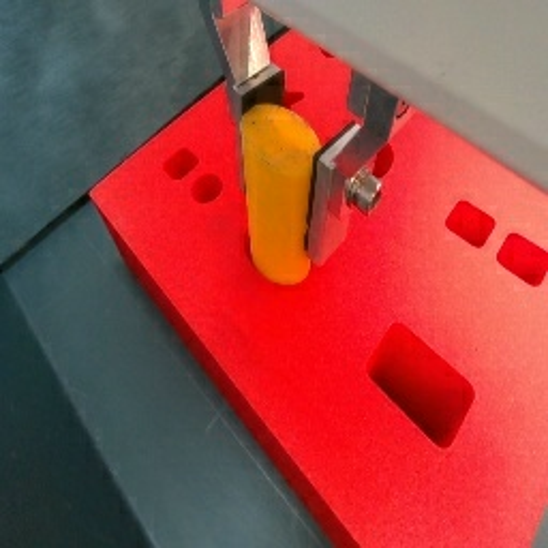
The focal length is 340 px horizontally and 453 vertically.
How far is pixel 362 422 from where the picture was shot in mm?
122

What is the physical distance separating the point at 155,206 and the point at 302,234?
0.093 metres

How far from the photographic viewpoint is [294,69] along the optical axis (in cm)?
23.1

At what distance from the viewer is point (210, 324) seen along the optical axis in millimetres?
147

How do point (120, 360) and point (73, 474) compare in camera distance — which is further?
point (120, 360)

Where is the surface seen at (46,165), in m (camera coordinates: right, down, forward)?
(-0.166, -0.062, 0.248)

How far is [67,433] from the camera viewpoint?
16.7cm

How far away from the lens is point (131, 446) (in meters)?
0.175

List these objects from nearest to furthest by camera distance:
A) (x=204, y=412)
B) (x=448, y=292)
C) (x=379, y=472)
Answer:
(x=379, y=472) < (x=448, y=292) < (x=204, y=412)

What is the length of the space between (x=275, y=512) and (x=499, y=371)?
10.5 cm

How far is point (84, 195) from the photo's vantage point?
0.862ft

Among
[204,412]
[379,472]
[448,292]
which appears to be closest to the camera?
[379,472]

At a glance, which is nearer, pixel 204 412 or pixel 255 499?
pixel 255 499

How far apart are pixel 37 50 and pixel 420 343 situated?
11.60 inches

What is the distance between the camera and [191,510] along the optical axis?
158mm

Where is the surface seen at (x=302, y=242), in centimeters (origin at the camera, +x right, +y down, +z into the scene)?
(1.4, -1.0, 13.5)

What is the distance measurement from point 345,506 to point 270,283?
7.3cm

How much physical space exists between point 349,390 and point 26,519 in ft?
0.404

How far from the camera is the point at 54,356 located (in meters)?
0.204

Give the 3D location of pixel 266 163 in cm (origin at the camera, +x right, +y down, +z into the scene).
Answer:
(0.0, -2.9, 11.4)

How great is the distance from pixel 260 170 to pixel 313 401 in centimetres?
6.7

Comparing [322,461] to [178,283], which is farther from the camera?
[178,283]

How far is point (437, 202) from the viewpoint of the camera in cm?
16.5
